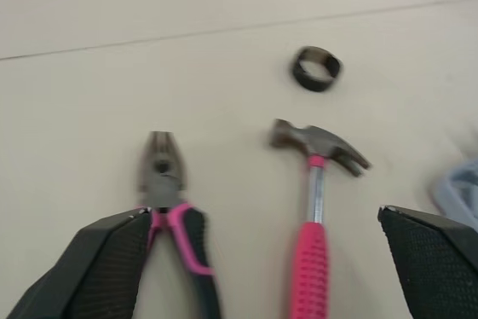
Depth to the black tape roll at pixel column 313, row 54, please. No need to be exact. 297 millimetres
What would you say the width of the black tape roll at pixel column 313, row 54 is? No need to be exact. 41 millimetres
